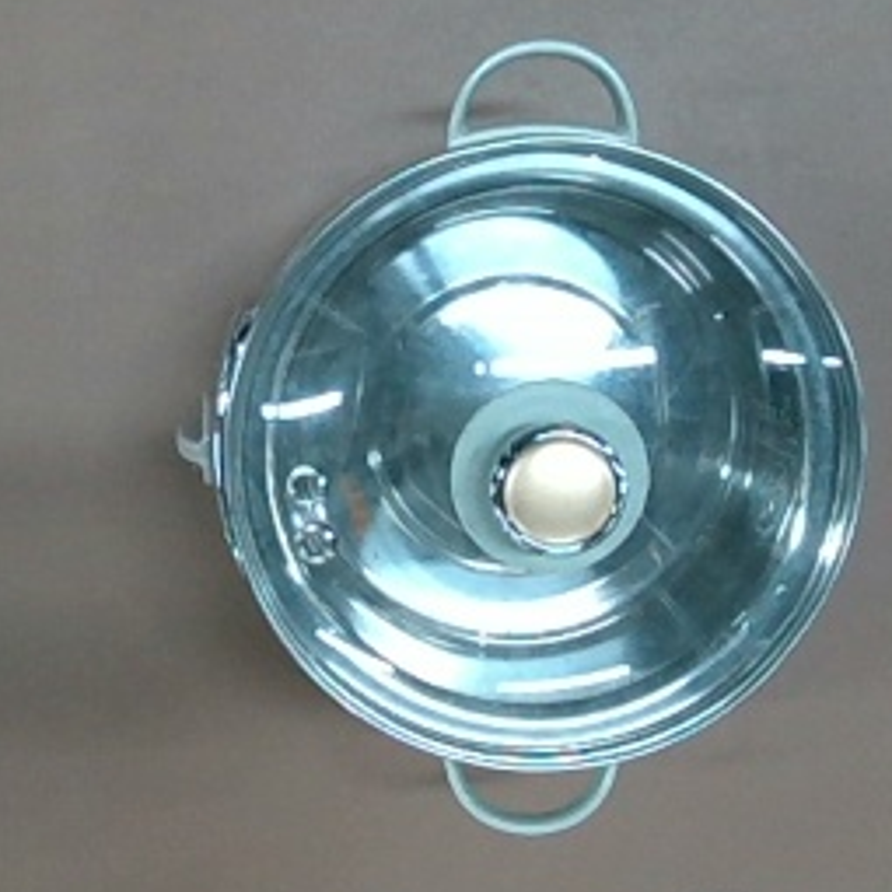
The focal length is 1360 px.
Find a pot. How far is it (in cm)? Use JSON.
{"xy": [547, 473], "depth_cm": 46.1}
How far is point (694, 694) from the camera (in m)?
0.530
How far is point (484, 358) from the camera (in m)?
0.601
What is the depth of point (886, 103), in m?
0.616
